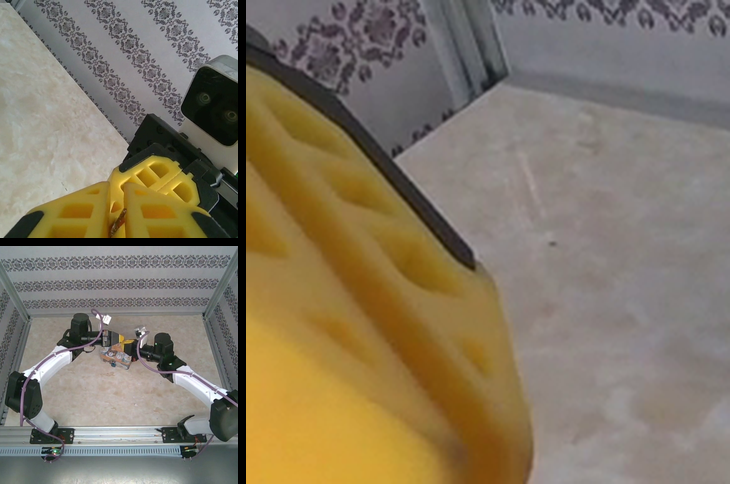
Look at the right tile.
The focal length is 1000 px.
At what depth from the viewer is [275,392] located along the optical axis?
6.8 cm

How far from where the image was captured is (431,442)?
0.234 ft

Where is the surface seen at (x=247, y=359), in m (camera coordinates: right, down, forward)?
(-0.017, 0.008, 0.067)

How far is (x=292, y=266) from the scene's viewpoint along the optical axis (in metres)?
0.078

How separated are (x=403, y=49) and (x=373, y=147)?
2.437 feet

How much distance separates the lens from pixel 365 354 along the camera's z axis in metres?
0.075

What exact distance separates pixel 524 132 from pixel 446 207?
9.5 centimetres

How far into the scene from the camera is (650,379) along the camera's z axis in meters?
0.500

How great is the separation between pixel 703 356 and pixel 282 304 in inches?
17.64

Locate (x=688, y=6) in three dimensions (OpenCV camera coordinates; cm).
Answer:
(12.7, -15.2, 69.2)

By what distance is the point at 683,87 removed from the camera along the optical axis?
73.5 cm

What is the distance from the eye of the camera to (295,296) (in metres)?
0.074

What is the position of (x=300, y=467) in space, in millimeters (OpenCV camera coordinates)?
(-13, 16, 69)

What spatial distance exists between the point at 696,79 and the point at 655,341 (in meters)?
0.264

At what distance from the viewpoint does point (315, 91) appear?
0.405 ft

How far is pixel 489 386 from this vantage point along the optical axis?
8.5cm
